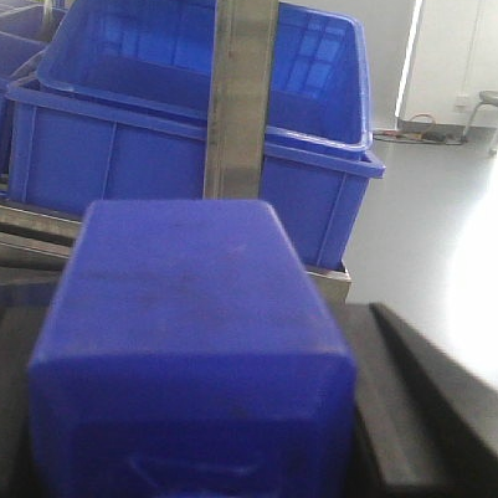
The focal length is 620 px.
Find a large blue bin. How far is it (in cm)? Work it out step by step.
Pixel: (191, 373)
Edge pixels: (35, 348), (348, 348)
Size in pixels = 348 - 35 = 313 px
Actual size ~ 3.7 cm
Distance = focal length * actual size / size in pixels = 620 * 3.7 / 313 = 7.3 cm
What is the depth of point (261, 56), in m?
0.646
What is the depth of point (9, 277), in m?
0.718
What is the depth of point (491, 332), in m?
2.067
